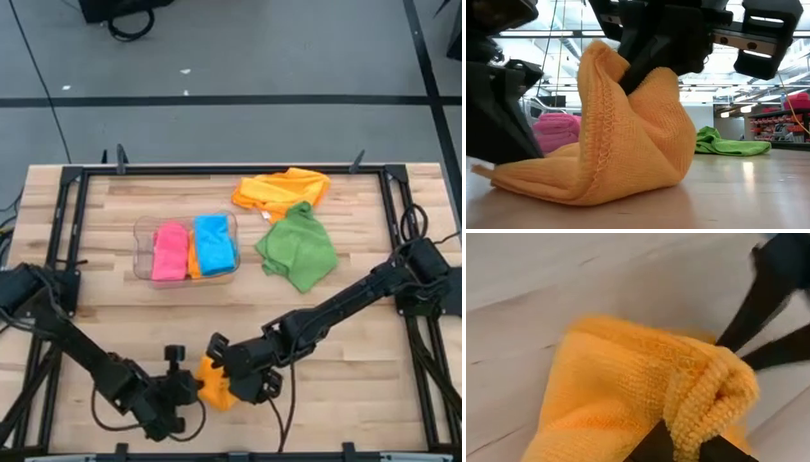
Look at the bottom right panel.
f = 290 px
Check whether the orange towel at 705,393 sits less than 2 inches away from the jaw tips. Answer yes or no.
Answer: yes
